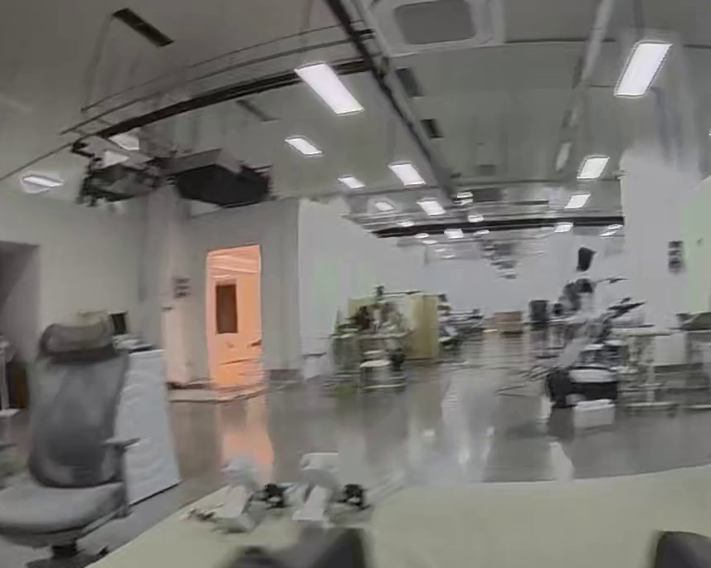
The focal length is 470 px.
Question: Estimate the camera's range to point column 689, row 427. Reply in plain English.
Answer: The camera sees point column 689, row 427 at a depth of 2.8 meters.

Question: Is point column 209, row 79 or point column 414, row 262 the nearer one? Reply in plain English.
Answer: When point column 209, row 79 and point column 414, row 262 are compared by distance to the camera, the closer is point column 209, row 79.

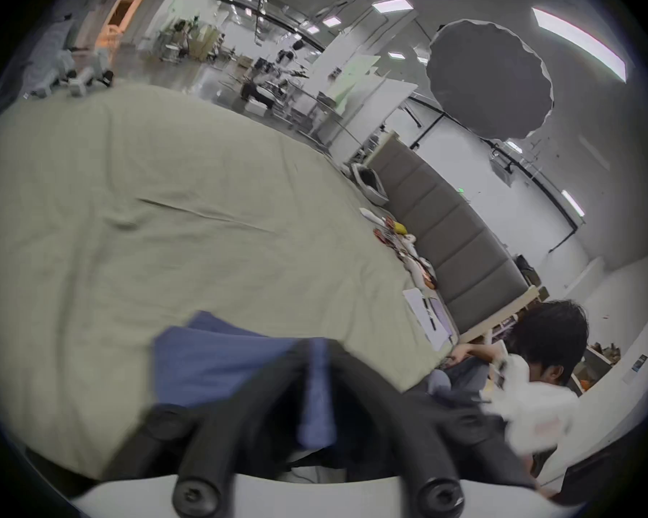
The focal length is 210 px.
Question: Estimate the camera's range to point column 419, row 379. Reply in plain English.
Answer: The camera sees point column 419, row 379 at a depth of 0.4 meters.

Question: Is point column 307, row 318 or point column 331, row 102 the nearer one? Reply in plain English.
Answer: When point column 307, row 318 and point column 331, row 102 are compared by distance to the camera, the closer is point column 307, row 318.

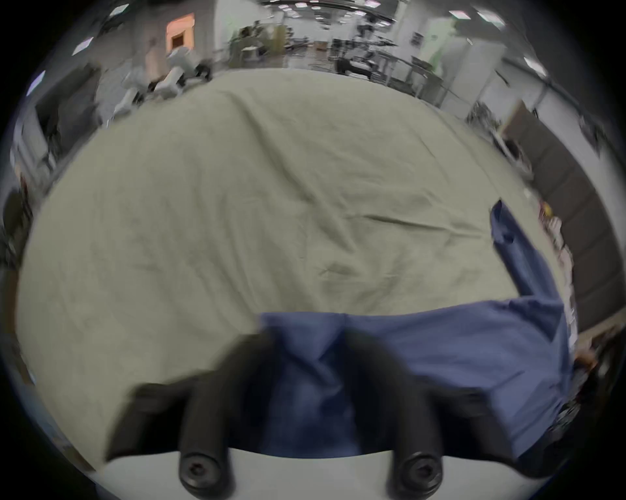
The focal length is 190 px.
Question: Is point column 373, row 216 or point column 223, row 233 the nearer one? Reply in plain English.
Answer: When point column 373, row 216 and point column 223, row 233 are compared by distance to the camera, the closer is point column 223, row 233.

